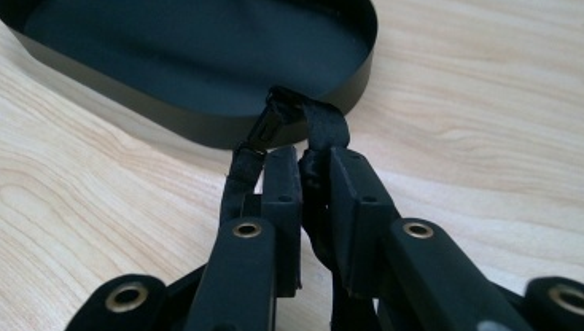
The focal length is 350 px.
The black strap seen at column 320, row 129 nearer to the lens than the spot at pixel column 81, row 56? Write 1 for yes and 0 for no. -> 1
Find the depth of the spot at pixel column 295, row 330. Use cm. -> 14.2 cm.
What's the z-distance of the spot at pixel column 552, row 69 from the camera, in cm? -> 22.0 cm.
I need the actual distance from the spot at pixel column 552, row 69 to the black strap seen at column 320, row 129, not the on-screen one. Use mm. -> 191 mm.
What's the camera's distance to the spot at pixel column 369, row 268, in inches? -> 3.1 in.
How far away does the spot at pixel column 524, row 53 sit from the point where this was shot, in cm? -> 22.9 cm.
